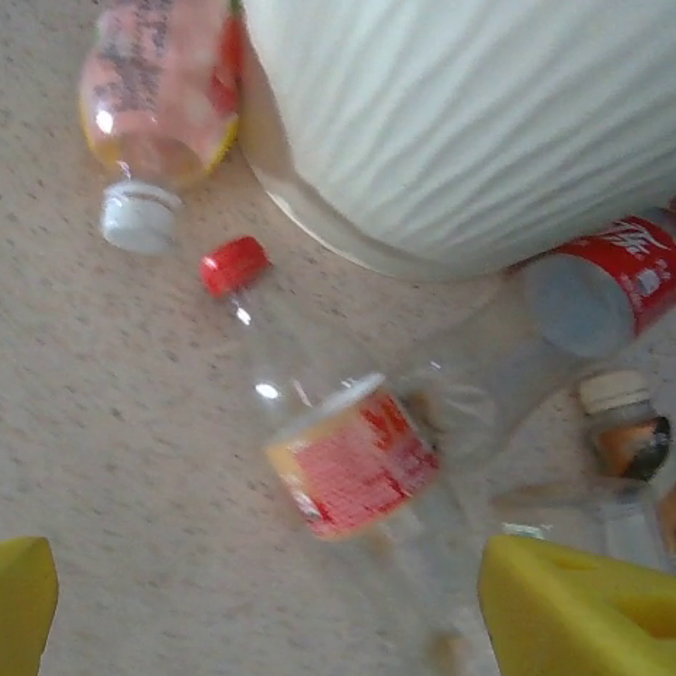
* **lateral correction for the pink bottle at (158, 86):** Left.
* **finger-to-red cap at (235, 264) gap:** 16.4 cm.
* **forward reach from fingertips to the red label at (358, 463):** 10.7 cm.
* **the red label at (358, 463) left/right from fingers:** Right by 3.6 cm.
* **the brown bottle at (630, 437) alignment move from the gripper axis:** Right by 18.7 cm and down by 9.3 cm.
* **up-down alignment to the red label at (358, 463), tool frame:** Down by 6.1 cm.
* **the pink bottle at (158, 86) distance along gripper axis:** 17.8 cm.
